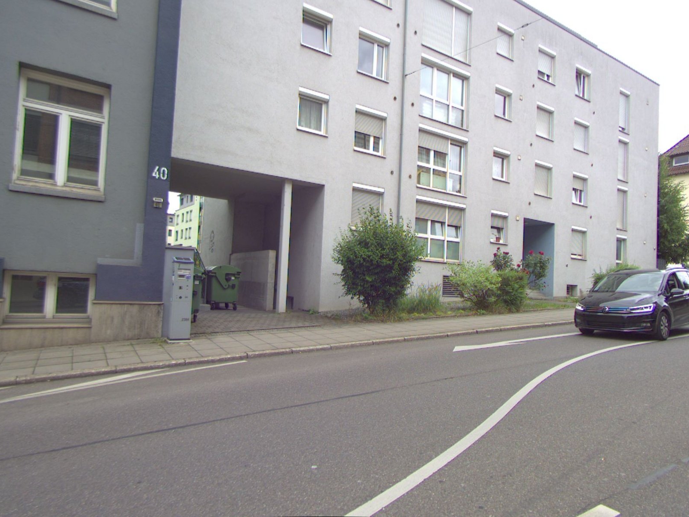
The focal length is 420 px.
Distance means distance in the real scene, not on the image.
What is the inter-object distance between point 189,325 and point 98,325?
2.10 m

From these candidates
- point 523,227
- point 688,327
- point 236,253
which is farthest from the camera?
point 523,227

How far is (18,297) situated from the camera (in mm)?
7998

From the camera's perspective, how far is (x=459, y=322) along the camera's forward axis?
12.1 meters

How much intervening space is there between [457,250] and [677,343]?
9.70 m

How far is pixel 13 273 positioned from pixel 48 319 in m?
1.05

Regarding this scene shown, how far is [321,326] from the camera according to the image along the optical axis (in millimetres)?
10621

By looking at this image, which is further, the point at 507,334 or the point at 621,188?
the point at 621,188

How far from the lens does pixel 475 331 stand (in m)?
11.2

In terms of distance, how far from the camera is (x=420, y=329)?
10.8 meters

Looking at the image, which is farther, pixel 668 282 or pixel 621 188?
pixel 621 188

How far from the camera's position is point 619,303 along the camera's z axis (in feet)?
34.6

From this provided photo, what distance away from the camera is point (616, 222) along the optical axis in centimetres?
2556

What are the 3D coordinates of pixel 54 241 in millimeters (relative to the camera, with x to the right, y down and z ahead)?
(-5717, -326, 8094)

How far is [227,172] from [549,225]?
16.1 m

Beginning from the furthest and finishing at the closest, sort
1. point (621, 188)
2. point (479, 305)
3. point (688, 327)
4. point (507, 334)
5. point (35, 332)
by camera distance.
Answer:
point (621, 188) > point (479, 305) > point (688, 327) > point (507, 334) > point (35, 332)

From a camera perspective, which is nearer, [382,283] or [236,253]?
[382,283]

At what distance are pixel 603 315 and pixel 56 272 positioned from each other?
12357mm

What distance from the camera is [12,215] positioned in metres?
7.73

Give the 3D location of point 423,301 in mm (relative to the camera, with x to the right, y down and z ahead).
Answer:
(2604, 1366, 14255)

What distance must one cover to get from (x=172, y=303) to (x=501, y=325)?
866cm

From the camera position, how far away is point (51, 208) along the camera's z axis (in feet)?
26.5

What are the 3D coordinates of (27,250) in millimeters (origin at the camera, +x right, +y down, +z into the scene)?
(-6078, -153, 7849)
